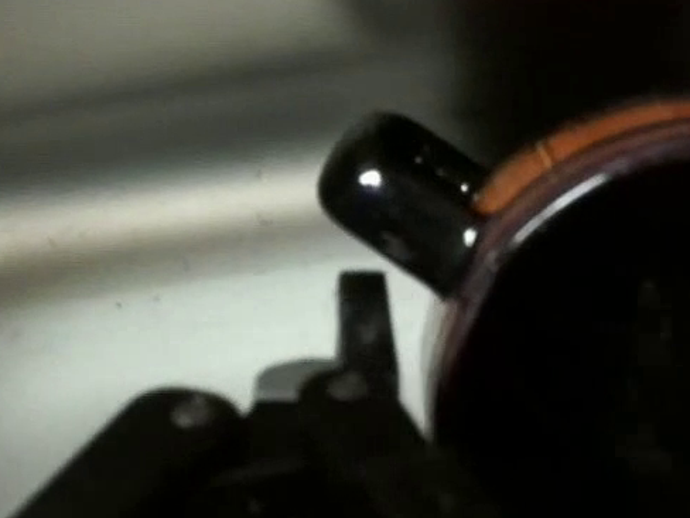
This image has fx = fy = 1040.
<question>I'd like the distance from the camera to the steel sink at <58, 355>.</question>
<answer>Roughly 273 mm.</answer>
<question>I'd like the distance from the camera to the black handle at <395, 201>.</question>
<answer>Roughly 172 mm.</answer>
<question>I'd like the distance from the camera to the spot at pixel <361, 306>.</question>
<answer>Roughly 152 mm.</answer>
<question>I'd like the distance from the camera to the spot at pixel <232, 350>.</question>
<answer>Roughly 267 mm.</answer>
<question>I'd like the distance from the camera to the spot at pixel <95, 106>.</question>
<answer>Roughly 247 mm.</answer>
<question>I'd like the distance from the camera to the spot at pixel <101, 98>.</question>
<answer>Roughly 244 mm.</answer>
